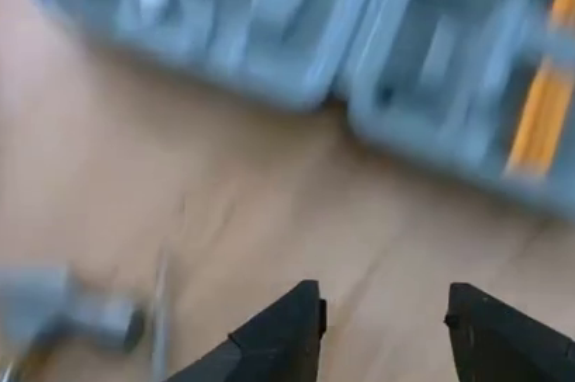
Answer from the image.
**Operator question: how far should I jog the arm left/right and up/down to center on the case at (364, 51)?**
Left by 0.0 centimetres; up by 5.9 centimetres.

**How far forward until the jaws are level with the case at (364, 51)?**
10.4 centimetres.

